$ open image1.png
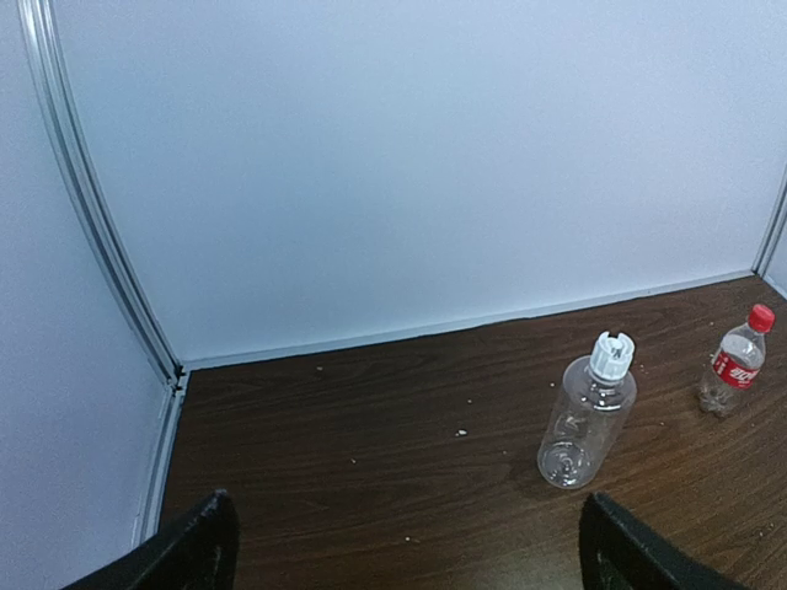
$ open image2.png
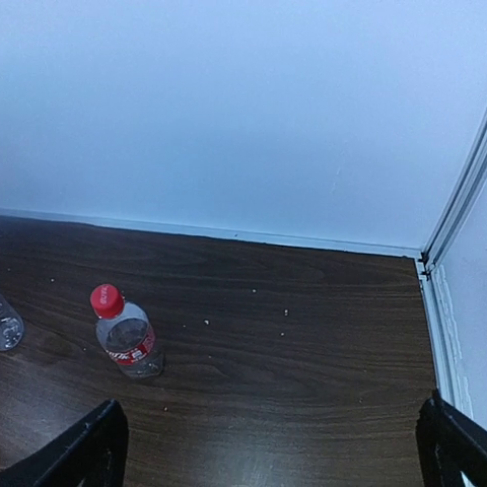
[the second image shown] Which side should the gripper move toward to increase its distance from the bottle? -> Right
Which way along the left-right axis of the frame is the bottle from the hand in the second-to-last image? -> Right
